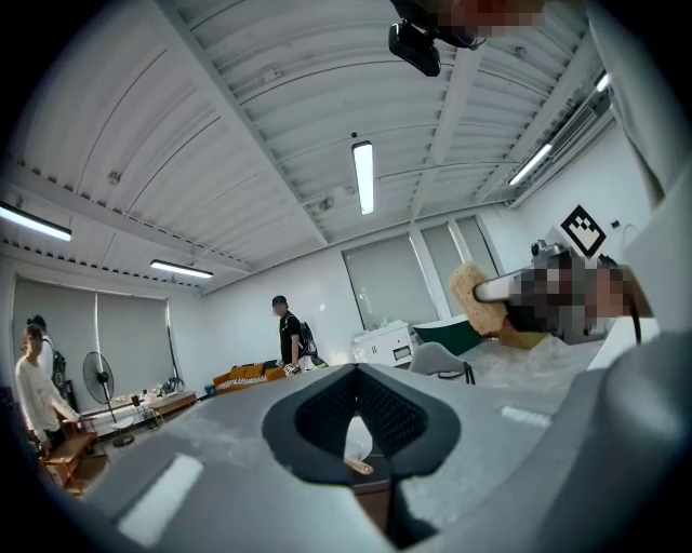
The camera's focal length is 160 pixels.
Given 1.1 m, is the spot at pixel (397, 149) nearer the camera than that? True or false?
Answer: False.
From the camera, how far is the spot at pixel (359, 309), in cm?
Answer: 318.2 cm.
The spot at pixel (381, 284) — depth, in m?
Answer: 3.241 m.
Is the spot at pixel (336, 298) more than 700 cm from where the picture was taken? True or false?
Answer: False.
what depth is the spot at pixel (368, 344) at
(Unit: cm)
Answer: 253.5 cm.
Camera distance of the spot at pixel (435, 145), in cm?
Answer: 148.3 cm.
